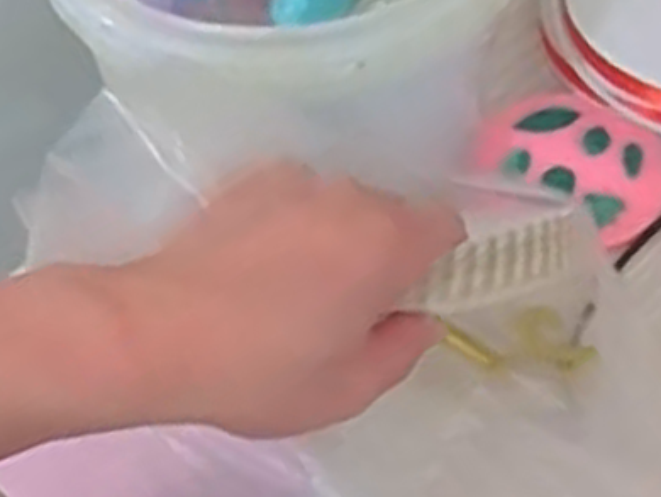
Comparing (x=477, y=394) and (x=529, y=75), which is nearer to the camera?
(x=477, y=394)

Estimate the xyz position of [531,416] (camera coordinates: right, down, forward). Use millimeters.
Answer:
(87, 73, 533)

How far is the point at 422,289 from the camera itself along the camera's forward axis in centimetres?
44.1

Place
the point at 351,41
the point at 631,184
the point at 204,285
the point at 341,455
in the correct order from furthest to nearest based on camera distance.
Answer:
the point at 631,184
the point at 341,455
the point at 351,41
the point at 204,285

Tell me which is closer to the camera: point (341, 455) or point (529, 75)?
point (341, 455)

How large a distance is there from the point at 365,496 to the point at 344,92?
176 millimetres

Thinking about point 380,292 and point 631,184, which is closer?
point 380,292

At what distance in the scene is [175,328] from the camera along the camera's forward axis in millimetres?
372

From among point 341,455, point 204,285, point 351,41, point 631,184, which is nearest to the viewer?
point 204,285

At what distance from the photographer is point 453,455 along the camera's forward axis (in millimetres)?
527

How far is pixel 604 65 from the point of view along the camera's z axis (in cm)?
63.0

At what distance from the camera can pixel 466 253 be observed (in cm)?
43.4

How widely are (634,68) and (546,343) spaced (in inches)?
6.50

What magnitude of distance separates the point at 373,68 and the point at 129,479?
0.633 ft

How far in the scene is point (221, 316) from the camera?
0.374 metres

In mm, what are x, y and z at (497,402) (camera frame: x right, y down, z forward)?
(73, 67, 536)

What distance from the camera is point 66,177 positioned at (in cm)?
35.9

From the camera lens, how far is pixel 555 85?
25.82 inches

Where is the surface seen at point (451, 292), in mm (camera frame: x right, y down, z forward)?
(43, 16, 439)

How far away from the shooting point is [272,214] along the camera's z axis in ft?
1.308

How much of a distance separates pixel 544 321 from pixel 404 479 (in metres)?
0.101

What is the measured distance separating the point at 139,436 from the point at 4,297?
0.149 metres
